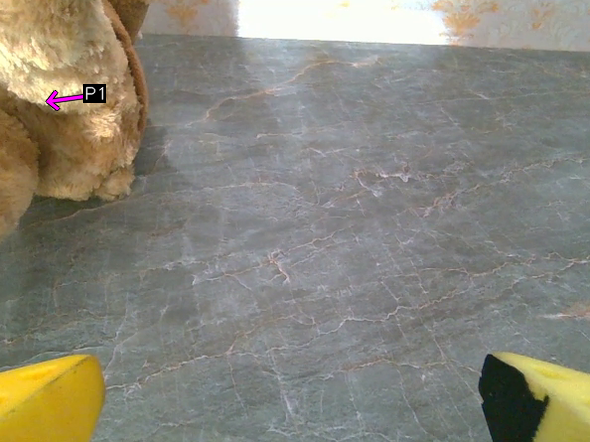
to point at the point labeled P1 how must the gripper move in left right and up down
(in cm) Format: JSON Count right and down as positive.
{"right_cm": -10.3, "down_cm": -5.0}

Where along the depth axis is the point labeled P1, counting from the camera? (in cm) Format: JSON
{"answer_cm": 16.7}

